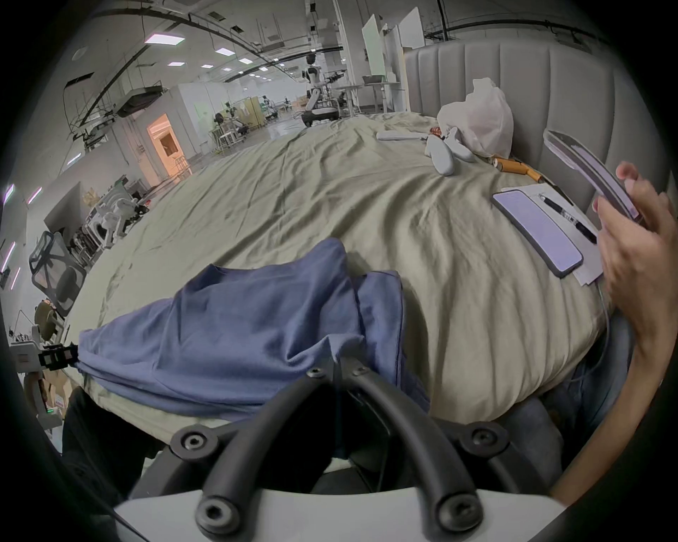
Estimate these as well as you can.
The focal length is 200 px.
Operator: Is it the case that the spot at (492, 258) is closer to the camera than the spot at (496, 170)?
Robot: Yes.
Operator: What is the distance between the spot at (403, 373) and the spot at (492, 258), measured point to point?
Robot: 6.3 in.
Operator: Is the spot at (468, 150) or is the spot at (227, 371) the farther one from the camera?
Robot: The spot at (468, 150).
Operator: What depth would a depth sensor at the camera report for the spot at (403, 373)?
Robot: 4.6 in.
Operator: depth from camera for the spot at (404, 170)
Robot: 12.9 in.
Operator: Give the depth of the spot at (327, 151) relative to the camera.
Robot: 18.3 in.
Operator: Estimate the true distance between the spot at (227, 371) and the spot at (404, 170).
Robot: 15.4 in.
